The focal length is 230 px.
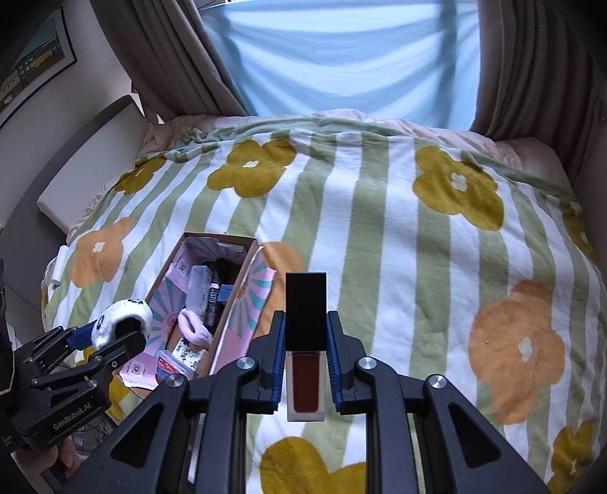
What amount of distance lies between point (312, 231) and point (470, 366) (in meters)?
0.362

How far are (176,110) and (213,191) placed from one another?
679mm

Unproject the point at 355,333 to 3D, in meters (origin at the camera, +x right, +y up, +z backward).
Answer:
(0.076, -0.110, -0.325)

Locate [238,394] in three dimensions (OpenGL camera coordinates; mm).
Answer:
(-20, -42, -61)

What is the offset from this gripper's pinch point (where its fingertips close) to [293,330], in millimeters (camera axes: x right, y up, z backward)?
(-6, 4, 27)

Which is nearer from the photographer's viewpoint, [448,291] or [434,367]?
[434,367]

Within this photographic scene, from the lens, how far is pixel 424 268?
0.348 m

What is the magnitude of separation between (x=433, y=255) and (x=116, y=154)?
1074 millimetres

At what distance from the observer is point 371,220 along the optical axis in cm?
40.0

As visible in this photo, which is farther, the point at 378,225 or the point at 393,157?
the point at 393,157

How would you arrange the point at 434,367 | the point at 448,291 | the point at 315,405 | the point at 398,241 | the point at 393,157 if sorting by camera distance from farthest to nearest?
the point at 393,157 > the point at 398,241 > the point at 448,291 > the point at 434,367 > the point at 315,405

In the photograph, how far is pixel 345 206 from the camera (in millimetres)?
422

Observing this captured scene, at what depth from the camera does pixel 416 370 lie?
279 millimetres

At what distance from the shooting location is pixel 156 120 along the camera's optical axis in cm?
78.4

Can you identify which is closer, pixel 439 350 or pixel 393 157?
pixel 439 350

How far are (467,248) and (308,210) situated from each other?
307 mm

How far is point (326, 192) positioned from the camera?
44.0 centimetres

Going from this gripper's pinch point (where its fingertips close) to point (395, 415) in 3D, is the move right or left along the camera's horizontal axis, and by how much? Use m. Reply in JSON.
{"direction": "right", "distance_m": 0.024}

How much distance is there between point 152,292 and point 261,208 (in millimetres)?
271

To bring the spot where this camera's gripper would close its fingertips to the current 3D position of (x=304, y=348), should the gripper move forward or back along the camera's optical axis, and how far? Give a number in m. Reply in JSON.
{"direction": "back", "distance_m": 0.028}

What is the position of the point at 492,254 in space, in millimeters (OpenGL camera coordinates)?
(329, 9, -305)

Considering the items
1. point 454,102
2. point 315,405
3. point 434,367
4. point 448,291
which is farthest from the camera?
point 454,102

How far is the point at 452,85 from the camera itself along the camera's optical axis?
1.718ft

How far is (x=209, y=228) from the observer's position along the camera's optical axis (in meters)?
0.464

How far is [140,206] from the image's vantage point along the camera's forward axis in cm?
55.1

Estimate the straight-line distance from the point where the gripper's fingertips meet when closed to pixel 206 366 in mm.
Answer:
185

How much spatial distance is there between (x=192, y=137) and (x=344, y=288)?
0.800m
